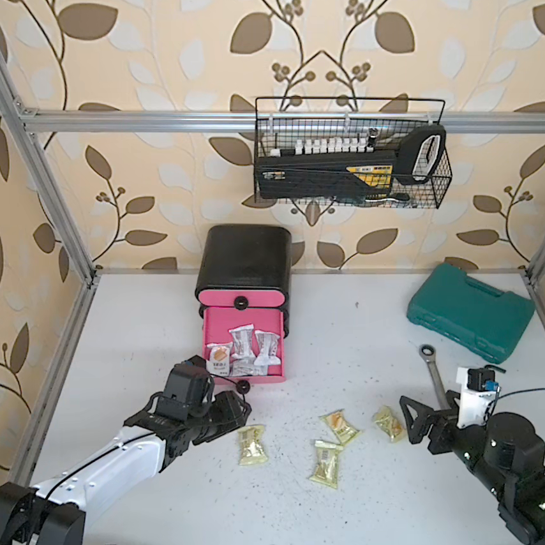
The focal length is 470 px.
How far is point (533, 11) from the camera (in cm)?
80.0
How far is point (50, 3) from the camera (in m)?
0.799
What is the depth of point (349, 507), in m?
0.859
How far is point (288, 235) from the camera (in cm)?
109.2
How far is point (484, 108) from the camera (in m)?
0.922
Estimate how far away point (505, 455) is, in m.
0.603
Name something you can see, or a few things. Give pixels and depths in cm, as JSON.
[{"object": "green plastic tool case", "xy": [489, 319], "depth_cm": 109.2}, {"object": "silver ratchet wrench", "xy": [427, 351], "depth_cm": 106.6}, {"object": "black drawer cabinet", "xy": [251, 265], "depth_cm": 101.3}, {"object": "black yellow tool box", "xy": [348, 173], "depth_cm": 84.1}]
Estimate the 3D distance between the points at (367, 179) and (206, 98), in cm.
35.6
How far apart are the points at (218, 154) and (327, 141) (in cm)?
27.7
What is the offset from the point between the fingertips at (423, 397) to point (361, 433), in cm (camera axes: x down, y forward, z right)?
9.3, 12.8, -8.5
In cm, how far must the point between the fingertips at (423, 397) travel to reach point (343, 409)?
21.1
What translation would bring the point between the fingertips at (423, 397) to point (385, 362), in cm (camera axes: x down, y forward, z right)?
-3.6, 24.3, -1.3
